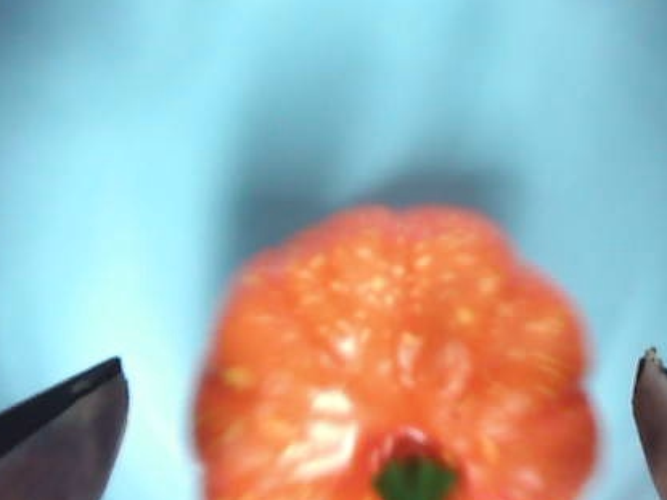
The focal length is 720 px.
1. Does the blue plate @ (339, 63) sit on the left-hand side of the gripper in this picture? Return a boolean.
true
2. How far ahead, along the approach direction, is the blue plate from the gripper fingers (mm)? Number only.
68
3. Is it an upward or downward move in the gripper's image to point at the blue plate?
up
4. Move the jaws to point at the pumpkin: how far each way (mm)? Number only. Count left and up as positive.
-2, -1
